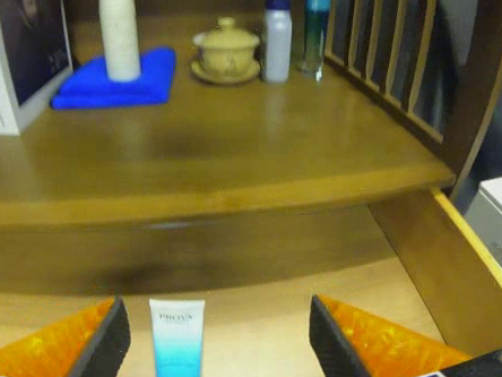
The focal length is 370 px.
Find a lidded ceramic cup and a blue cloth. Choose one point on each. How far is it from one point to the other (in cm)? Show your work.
Lidded ceramic cup: at (226, 51), depth ~ 41.3 cm
Blue cloth: at (117, 80), depth ~ 42.3 cm
Offset in the image plane ~ 13.5 cm
Depth offset = 42.3 - 41.3 = 1.0 cm
Total distance = sqrt(offset in the image plane**2 + depth offset**2) = sqrt(13.5**2 + 1.0**2) = 13.5 cm
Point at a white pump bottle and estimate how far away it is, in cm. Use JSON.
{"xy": [117, 18], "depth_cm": 39.4}
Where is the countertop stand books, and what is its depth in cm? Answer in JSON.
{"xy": [7, 20], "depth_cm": 30.3}
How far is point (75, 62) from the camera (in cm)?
50.9
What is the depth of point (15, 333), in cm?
25.4
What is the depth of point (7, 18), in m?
0.303
